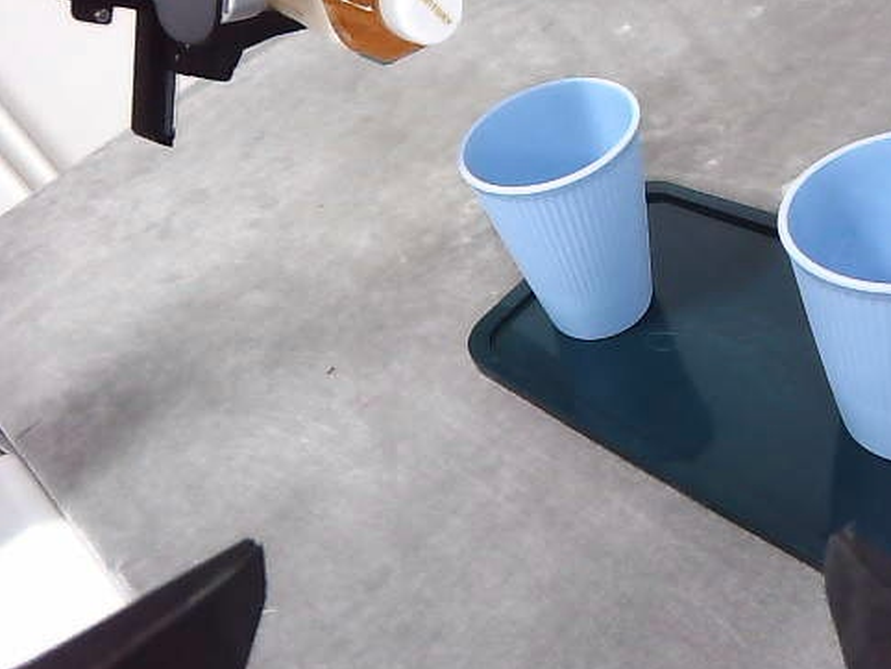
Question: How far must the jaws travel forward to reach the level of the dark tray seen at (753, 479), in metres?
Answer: Roughly 0.202 m ahead of the tips.

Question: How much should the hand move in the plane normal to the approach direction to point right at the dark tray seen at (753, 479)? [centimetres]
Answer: Shift 8.6 cm right and 9.9 cm down.

